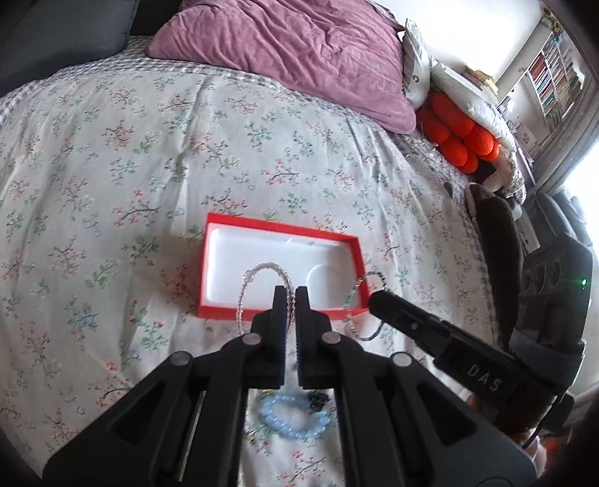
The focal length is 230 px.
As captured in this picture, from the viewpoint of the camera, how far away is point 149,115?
27.2cm

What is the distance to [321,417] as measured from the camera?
0.20m

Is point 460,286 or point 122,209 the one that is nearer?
point 122,209

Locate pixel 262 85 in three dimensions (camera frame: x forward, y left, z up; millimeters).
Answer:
(403, 56, 312)

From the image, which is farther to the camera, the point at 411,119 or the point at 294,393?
the point at 411,119

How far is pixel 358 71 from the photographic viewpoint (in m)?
0.51

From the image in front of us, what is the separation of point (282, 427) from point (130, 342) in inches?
6.92

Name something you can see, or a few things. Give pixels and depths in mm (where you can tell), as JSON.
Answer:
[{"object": "mauve pillow", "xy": [300, 49], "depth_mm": 437}, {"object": "dark towel", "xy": [494, 232]}, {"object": "pale blue bead bracelet", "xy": [296, 416]}, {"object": "clear beaded bracelet", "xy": [262, 268]}, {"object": "orange knobbly cushion", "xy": [461, 135], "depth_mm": 626}, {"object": "open red box", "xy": [279, 229], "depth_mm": 247}]

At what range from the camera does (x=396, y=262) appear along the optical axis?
0.36m

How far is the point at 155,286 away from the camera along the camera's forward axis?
7.92 inches

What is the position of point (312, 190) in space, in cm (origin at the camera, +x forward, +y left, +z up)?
(35.3, -3.6, 7.0)

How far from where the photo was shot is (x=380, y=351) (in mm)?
265

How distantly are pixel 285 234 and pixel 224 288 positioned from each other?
0.09m

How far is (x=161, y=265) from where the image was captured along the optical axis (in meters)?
0.22

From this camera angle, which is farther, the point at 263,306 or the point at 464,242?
the point at 464,242

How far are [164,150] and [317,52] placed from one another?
460 millimetres

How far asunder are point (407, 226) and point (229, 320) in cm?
36.4

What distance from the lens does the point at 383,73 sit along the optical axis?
53.3 cm
